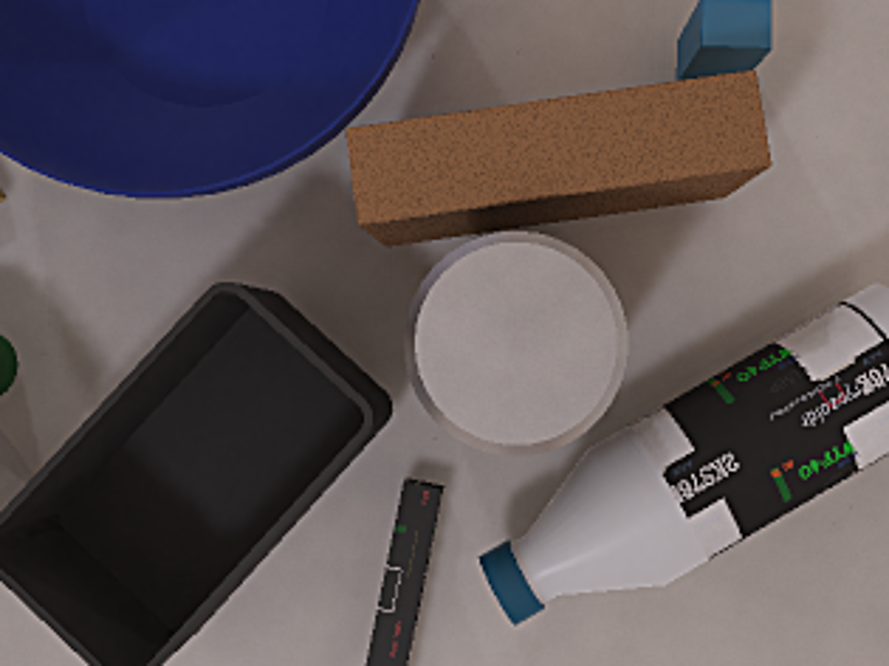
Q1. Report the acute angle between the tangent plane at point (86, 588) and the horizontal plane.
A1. 90°

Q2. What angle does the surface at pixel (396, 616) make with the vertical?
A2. 89°

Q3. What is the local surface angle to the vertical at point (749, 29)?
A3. 90°

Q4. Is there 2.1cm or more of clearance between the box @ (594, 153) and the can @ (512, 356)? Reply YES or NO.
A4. NO

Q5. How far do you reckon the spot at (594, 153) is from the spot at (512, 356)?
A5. 8.0cm

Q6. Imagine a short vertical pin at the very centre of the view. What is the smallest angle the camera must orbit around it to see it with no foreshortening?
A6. 86°

